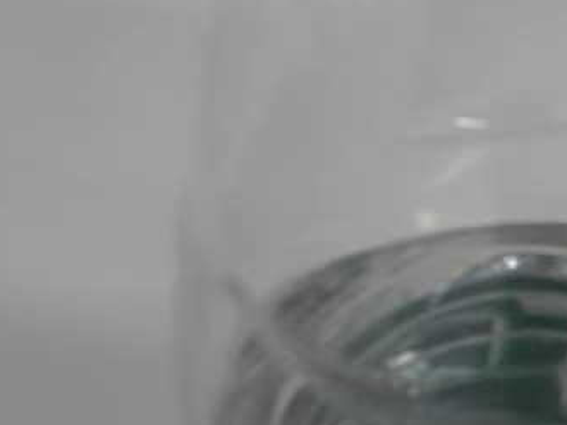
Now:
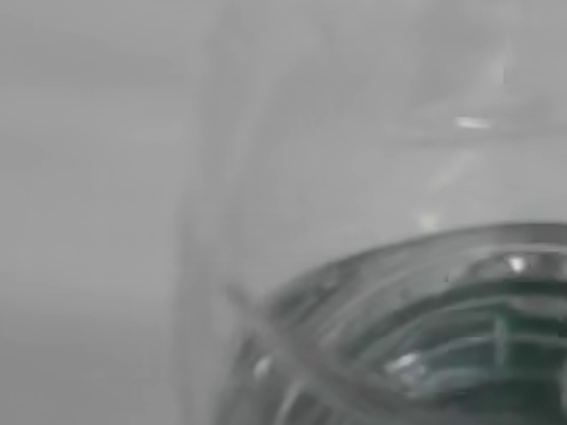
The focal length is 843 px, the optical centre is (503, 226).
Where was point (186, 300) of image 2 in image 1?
[187, 299]
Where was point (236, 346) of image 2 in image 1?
[237, 345]
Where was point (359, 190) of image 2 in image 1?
[360, 190]
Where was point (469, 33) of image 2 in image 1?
[470, 35]
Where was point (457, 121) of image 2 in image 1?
[454, 122]
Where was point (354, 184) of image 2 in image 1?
[355, 185]
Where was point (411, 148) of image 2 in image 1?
[411, 149]
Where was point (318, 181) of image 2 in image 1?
[319, 181]
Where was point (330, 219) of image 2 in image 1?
[331, 219]
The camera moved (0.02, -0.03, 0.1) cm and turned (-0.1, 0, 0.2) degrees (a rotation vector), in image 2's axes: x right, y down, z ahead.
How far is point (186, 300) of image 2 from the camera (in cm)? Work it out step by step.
In image 1: (187, 299)
Lens distortion: small
With the camera's turn undone = (187, 299) rotated by (0.1, 0, -0.2) degrees = (187, 299)
Shift in x = 187 - 186 = 1 px, too small to triangulate
Depth by eye ≈ 21.5 cm
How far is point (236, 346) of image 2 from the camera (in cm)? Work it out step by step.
In image 1: (237, 345)
Lens distortion: small
With the camera's turn undone = (237, 345) rotated by (0.1, 0, -0.2) degrees = (237, 344)
Shift in y = 344 - 346 = -2 px, too small to triangulate
Depth by eye ≈ 20.2 cm
